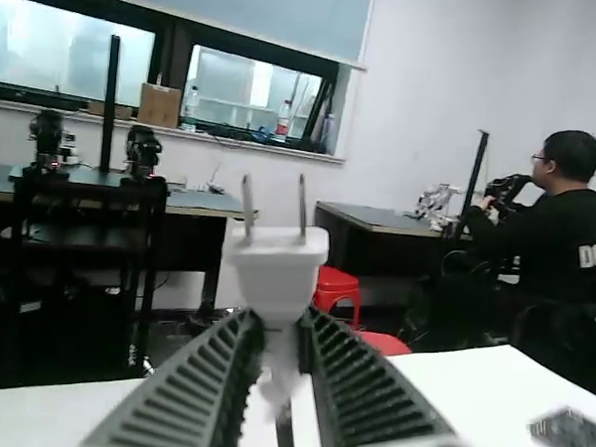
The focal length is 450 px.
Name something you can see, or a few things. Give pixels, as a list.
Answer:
- two-prong plug (275, 269)

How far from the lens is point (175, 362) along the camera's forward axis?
9.7 centimetres

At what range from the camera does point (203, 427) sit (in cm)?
8.3

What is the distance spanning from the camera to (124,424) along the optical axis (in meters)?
0.081

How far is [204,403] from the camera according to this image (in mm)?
88

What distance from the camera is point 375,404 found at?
0.089 metres

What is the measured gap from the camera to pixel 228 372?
0.317 feet

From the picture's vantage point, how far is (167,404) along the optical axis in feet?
0.282
